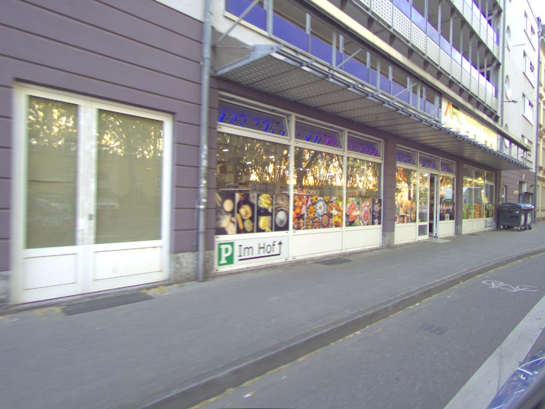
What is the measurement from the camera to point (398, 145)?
1039cm

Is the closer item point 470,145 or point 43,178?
point 43,178

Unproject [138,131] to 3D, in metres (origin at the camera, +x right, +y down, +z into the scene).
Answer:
(-1.89, -0.99, 4.67)

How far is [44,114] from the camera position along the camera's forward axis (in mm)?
3841

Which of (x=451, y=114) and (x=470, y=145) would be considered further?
(x=470, y=145)

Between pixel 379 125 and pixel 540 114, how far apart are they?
86.0ft

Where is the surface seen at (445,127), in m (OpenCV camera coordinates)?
(4.48, -1.93, 8.99)

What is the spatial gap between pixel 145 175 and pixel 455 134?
883 centimetres

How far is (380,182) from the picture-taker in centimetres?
991

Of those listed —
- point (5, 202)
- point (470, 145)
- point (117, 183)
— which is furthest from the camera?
point (470, 145)

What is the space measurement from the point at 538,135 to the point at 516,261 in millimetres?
23653

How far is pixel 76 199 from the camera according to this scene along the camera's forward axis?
4.12 meters

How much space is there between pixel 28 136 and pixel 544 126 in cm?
3701

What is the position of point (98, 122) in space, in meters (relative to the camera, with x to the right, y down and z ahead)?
(-2.27, -1.03, 4.31)

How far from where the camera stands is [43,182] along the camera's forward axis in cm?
386

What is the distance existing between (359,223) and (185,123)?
217 inches

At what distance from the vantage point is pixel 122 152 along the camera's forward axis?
451 centimetres

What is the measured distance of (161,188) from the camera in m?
4.98

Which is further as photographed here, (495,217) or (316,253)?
(495,217)

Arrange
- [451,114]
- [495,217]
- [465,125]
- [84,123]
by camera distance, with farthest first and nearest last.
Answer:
[495,217]
[465,125]
[451,114]
[84,123]

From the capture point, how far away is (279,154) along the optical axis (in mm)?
13986

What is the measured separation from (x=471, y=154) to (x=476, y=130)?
3.26 metres

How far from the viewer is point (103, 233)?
14.3ft
